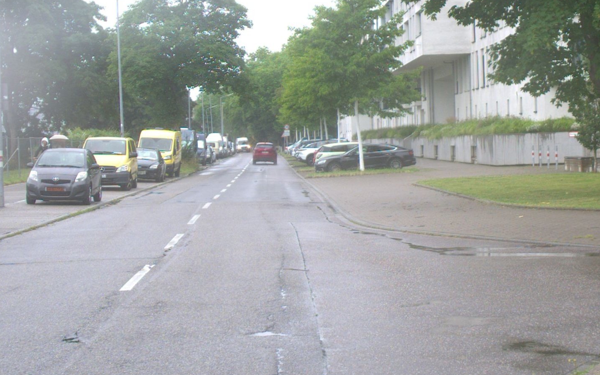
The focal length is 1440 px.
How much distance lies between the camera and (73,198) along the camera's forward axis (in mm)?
37959

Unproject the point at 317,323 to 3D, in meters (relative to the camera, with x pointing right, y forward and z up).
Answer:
(0.15, 12.31, -1.15)

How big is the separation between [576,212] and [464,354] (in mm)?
16622

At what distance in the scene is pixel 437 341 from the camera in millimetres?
10983

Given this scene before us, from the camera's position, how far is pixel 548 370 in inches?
378

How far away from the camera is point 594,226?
2345 centimetres

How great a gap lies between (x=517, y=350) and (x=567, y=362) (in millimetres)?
728

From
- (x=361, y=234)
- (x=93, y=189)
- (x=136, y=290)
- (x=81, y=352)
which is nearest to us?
(x=81, y=352)

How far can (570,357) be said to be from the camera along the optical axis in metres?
10.4

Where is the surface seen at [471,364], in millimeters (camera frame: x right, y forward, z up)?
(1191, 10041, -1220)

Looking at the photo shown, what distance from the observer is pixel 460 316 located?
12769mm

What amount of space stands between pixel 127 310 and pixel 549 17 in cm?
1771

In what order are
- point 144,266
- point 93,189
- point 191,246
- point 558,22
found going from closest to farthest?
point 144,266, point 191,246, point 558,22, point 93,189

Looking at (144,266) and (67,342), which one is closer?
(67,342)

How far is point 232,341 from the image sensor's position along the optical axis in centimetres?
1112

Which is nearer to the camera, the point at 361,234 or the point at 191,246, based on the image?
the point at 191,246

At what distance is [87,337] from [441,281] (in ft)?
17.8

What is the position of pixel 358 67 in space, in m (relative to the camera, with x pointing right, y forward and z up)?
(2.56, 62.48, 5.17)

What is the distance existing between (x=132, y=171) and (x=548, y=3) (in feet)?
76.6

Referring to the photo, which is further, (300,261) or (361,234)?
(361,234)

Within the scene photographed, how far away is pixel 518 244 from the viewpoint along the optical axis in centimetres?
2158

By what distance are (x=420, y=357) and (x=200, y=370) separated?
1.57 m

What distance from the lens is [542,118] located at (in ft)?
235
